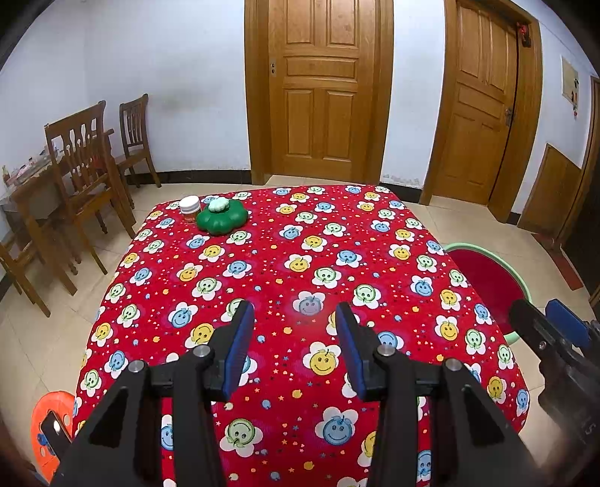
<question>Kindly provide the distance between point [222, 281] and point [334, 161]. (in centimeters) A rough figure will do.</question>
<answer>About 168 centimeters.</answer>
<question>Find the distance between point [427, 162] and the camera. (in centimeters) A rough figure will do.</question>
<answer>Approximately 142 centimeters.</answer>
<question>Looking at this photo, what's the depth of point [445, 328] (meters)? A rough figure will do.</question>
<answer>It's roughly 0.23 meters from the lens.</answer>
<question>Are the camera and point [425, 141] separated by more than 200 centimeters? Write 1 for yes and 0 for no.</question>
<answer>0</answer>
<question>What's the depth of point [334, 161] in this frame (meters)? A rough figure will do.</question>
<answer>Somewhere near 1.77 meters.</answer>
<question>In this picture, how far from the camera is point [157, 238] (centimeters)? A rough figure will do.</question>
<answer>Point [157, 238] sits about 37 centimeters away.</answer>
